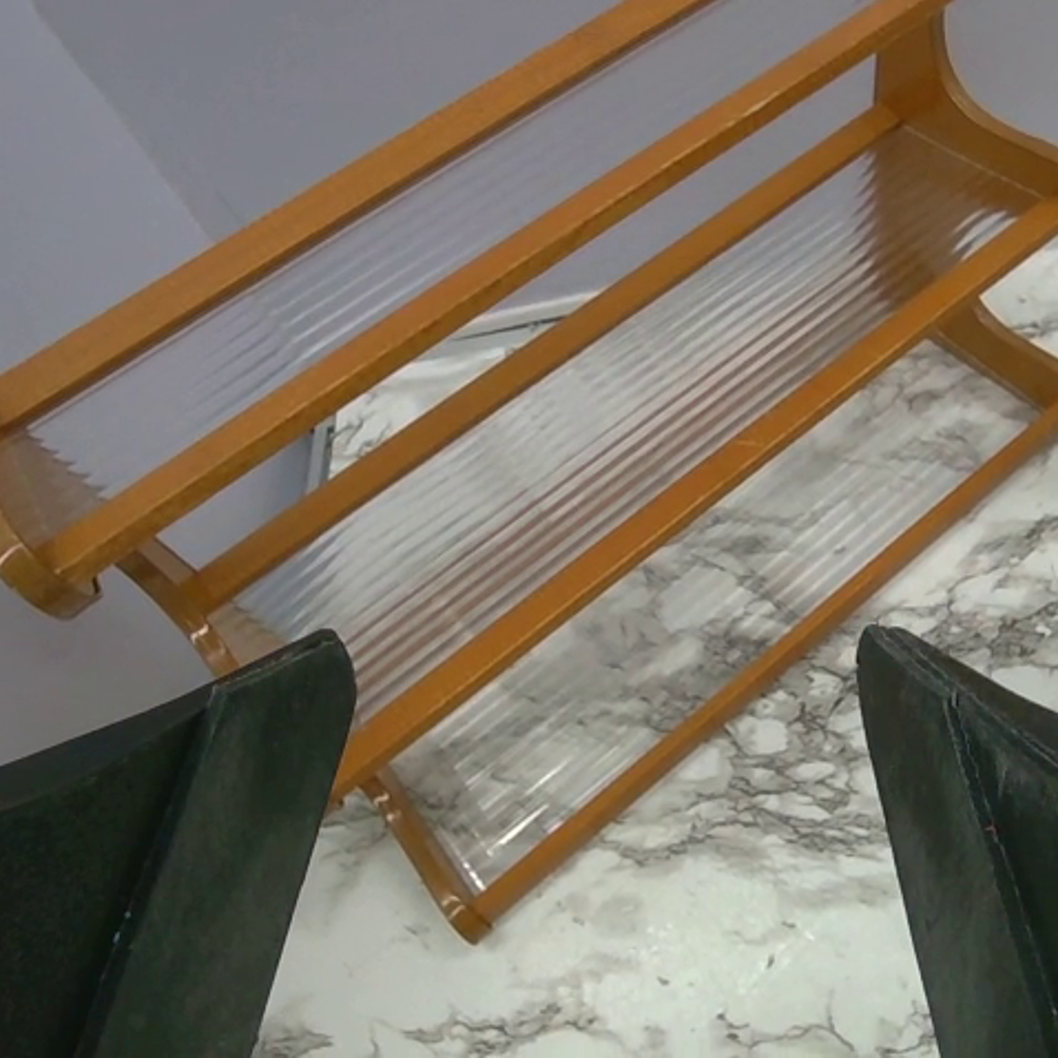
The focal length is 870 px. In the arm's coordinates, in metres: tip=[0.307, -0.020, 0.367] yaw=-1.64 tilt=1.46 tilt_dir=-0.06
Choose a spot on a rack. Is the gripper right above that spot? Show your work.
Rack: at (565, 572)
Spot straight below the gripper: (736, 951)
Error right in the image ≈ -0.056 m
Error up in the image ≈ 0.134 m
Image right, in the arm's axes = (cos(yaw), sin(yaw)) = (cos(-1.64), sin(-1.64)) = (-0.069, -0.998)
Image up, in the arm's axes = (-sin(yaw), cos(yaw)) = (0.998, -0.069)
Move = error right × image right + error up × image up = -0.056 × (-0.069, -0.998) + 0.134 × (0.998, -0.069) = (0.138, 0.047) m
New position = tip + move = (0.307, -0.020) + (0.138, 0.047) = (0.445, 0.027) m
Length of the move = √(0.138² + 0.047²) = 0.146 m
Lined up (within 0.02 m)? 0.146 ≥ 0.02, so no
